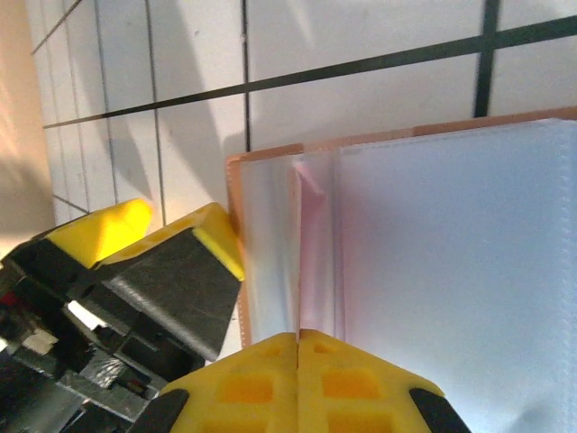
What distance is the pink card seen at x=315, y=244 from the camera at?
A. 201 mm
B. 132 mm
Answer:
B. 132 mm
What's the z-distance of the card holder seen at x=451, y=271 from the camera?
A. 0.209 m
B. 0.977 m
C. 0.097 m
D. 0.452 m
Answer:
C. 0.097 m
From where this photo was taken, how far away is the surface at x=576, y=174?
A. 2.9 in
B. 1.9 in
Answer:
A. 2.9 in
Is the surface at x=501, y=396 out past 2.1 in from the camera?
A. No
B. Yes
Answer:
B. Yes
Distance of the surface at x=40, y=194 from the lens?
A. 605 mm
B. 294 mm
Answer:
A. 605 mm
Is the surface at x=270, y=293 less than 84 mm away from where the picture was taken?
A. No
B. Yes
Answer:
A. No
